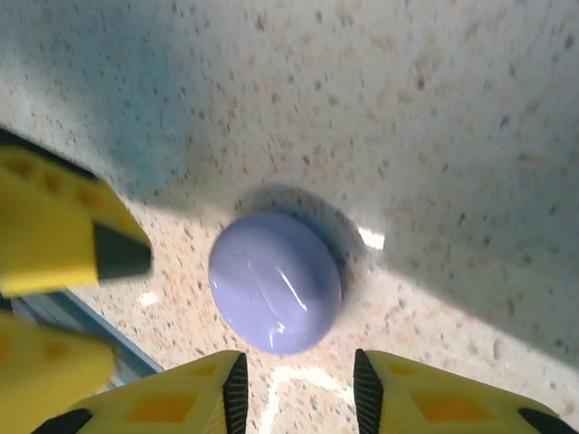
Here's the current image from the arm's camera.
I wonder if the case @ (274, 281) is further away from the camera than pixel (171, 400).
(1) No
(2) Yes
2
Tell me how far into the scene pixel (299, 431) sits, measured from the camera.
(1) 15.8 cm
(2) 29.0 cm
1
From this vantage point, how far off is pixel (119, 288)?
(1) 21.4 cm
(2) 11.0 cm
(3) 5.6 cm
1
What depth would a depth sensor at the camera report for pixel (482, 30)?
(1) 8.7 cm
(2) 14.7 cm
(3) 5.1 cm
1
Compute the depth difference, pixel (110, 330) minus pixel (546, 19).
(1) 15.8 cm
(2) 48.5 cm
(3) 33.4 cm
(4) 22.9 cm
1
